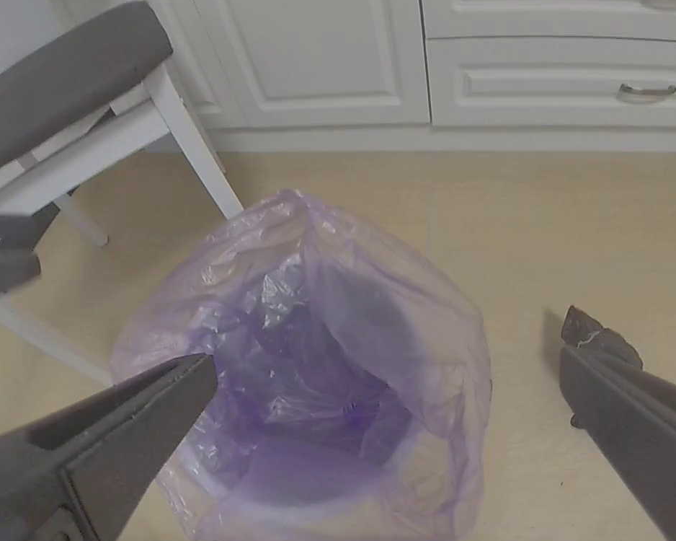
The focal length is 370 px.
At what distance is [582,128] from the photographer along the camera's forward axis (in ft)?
1.896

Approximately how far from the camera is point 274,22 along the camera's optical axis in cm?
54.1

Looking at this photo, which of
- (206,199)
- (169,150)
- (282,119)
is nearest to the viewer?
(282,119)

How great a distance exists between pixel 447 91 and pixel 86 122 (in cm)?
54.9

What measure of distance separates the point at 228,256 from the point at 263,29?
18.00 inches

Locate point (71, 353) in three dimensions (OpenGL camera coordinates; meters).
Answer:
(-0.392, -0.141, -0.505)

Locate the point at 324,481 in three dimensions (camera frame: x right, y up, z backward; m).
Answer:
(-0.011, -0.148, -0.256)

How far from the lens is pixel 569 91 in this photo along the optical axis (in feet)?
1.669

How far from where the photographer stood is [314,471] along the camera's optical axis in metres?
0.263

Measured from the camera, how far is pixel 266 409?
43.4cm

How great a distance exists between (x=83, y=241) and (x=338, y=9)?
80.4 cm

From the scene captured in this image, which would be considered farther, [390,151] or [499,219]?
[390,151]

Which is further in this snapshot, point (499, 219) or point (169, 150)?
point (169, 150)

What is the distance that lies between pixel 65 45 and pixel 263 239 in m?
0.418

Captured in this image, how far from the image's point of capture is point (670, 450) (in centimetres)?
5.1

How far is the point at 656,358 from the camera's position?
0.422 metres

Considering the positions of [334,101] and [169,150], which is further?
[169,150]

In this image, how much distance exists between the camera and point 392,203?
2.262ft

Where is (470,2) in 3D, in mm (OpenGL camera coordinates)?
(191, 383, -428)

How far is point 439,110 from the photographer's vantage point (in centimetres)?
62.2

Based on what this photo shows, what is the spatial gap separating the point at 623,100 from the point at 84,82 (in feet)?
2.551

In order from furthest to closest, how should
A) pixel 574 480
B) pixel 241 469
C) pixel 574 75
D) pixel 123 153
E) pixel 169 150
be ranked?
pixel 169 150, pixel 574 75, pixel 574 480, pixel 123 153, pixel 241 469

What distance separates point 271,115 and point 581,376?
766 mm
